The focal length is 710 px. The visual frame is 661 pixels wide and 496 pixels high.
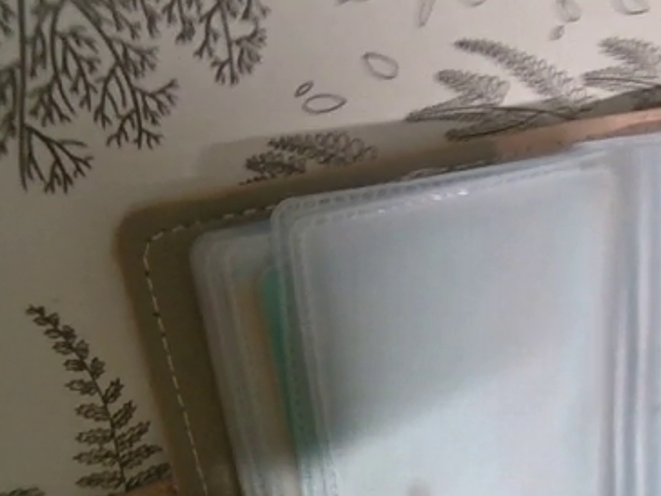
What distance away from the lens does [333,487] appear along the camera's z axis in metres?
0.110

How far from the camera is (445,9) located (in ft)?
0.349

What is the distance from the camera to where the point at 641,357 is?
0.129 metres

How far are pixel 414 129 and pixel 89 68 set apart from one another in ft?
0.151

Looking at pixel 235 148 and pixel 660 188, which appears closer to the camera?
pixel 235 148

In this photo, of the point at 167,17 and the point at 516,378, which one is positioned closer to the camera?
the point at 167,17

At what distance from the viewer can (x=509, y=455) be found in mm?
120

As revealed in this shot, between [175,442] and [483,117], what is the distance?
0.069m

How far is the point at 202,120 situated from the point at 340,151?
0.80 inches

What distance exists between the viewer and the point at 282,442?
10.6cm

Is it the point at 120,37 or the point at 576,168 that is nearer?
the point at 120,37

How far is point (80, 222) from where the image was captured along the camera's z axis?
0.317 ft

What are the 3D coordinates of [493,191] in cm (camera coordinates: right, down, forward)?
(2.5, -0.9, 10.8)

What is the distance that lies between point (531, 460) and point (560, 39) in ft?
0.241

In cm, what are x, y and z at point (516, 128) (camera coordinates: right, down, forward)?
(3.1, -2.0, 11.6)

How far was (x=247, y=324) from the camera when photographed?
0.102 m

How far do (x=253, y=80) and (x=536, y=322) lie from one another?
0.195 feet

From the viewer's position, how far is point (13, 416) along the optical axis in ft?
0.327

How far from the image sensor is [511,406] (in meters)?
0.118

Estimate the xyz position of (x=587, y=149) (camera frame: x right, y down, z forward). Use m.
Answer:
(0.044, -0.017, 0.117)
